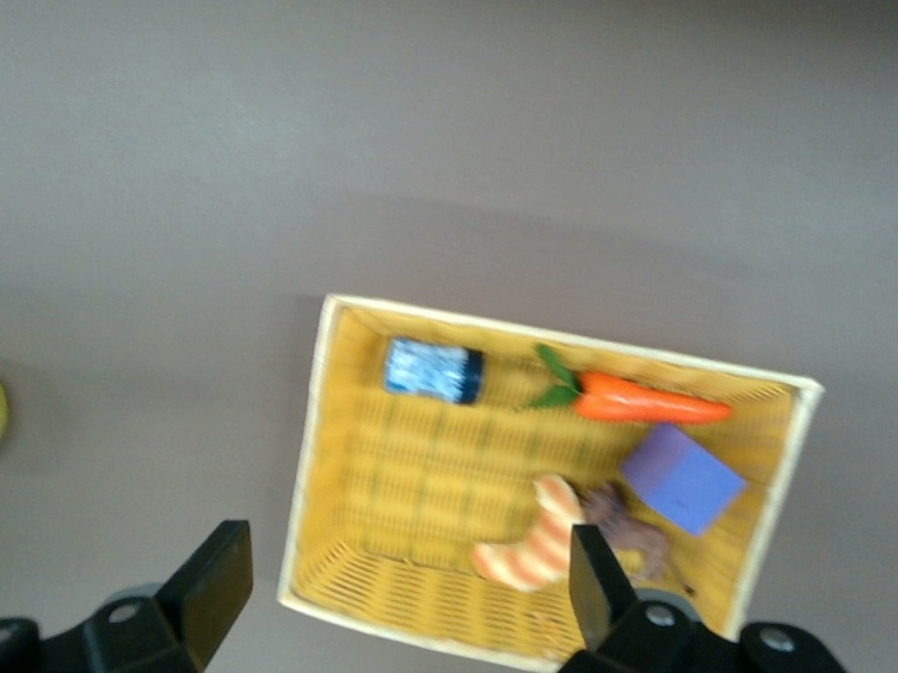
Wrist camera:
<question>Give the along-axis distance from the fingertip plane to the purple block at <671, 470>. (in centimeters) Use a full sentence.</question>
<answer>Looking down the gripper's axis, the fingertips are behind the purple block at <671, 470> by 26 centimeters.</answer>
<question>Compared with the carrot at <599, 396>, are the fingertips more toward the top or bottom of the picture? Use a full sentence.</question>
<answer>The fingertips are nearer the bottom of the picture than the carrot at <599, 396>.</answer>
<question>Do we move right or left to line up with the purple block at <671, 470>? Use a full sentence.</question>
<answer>In this image, the purple block at <671, 470> sits on the gripper's right.</answer>
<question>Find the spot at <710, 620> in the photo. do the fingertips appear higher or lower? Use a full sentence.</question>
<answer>The fingertips are higher in the photo.</answer>
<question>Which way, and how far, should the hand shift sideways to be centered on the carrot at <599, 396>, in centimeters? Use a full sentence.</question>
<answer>The lateral offset of the carrot at <599, 396> from the gripper fingertips is 13 centimeters to the right.</answer>
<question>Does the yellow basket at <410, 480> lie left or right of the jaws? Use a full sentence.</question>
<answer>To grasp the yellow basket at <410, 480>, the jaws have to slide left.</answer>
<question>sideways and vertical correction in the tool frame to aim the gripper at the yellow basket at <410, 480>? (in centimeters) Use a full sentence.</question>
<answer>The sideways and vertical offset from the gripper's axis to the yellow basket at <410, 480> is 3 centimeters to the left and 11 centimeters down.</answer>
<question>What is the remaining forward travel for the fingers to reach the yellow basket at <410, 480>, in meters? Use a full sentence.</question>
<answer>Projected onto the approach axis, the distance from the fingertips to the yellow basket at <410, 480> comes to 0.33 meters.</answer>
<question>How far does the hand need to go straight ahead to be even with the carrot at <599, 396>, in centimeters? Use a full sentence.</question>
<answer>The remaining forward travel before the fingers are even with the carrot at <599, 396> is 28 centimeters.</answer>
